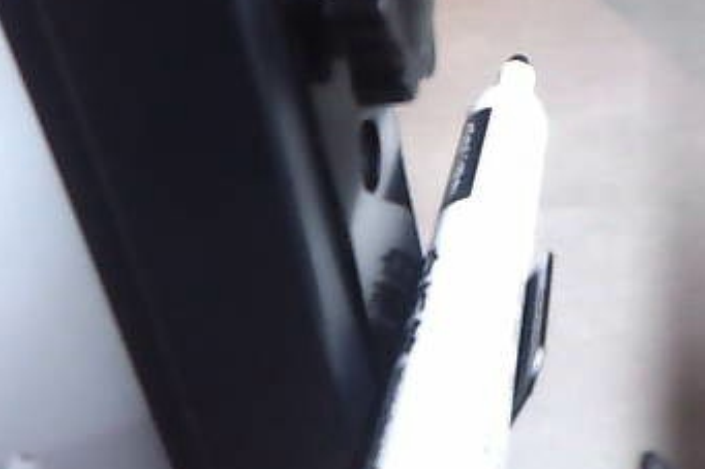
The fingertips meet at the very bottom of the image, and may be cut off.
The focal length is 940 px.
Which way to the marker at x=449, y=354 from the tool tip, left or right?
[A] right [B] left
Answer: A
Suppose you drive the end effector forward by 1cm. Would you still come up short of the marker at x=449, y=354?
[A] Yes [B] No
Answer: A
